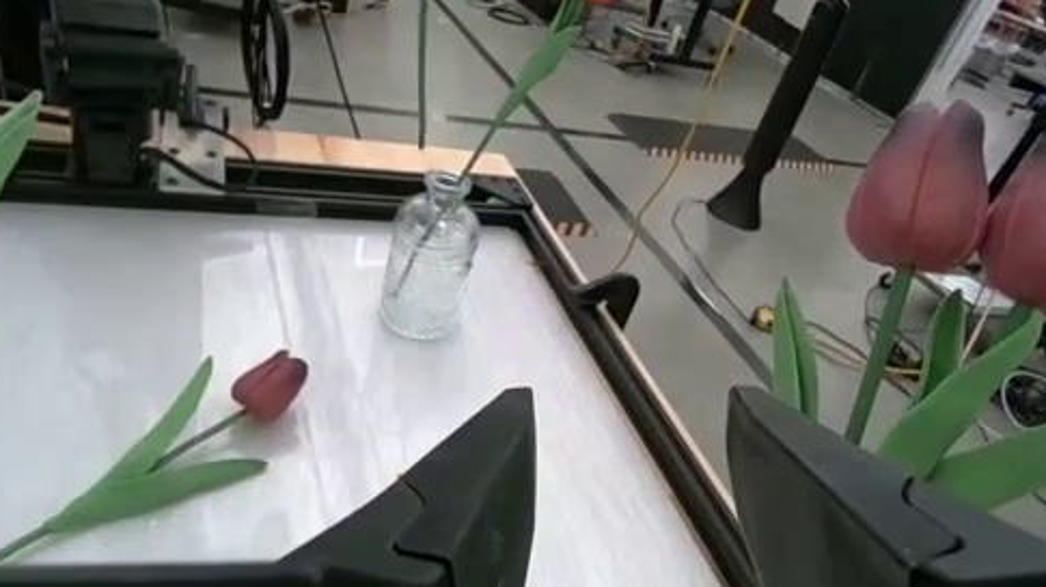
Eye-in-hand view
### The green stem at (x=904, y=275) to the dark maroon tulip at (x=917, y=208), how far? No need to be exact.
around 0.02 m

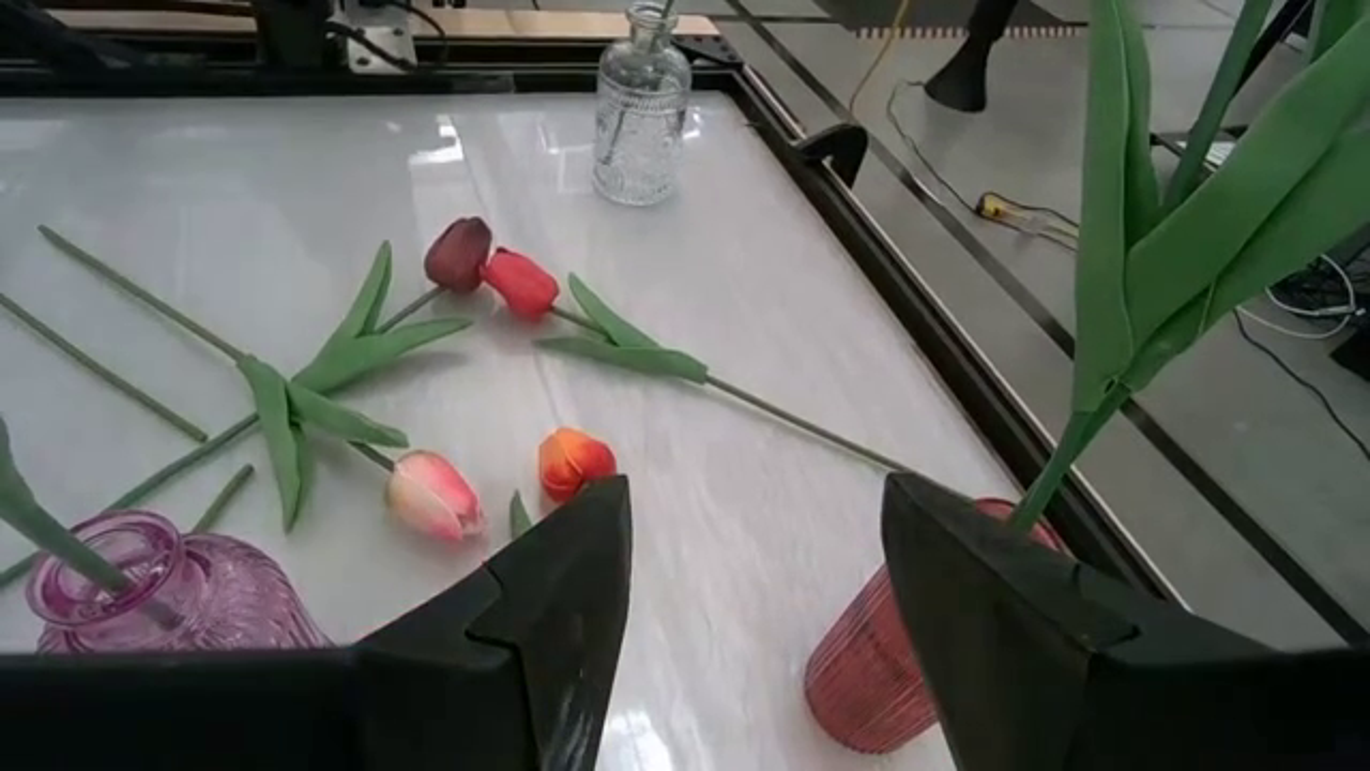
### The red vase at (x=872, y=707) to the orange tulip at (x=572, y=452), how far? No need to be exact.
around 0.17 m

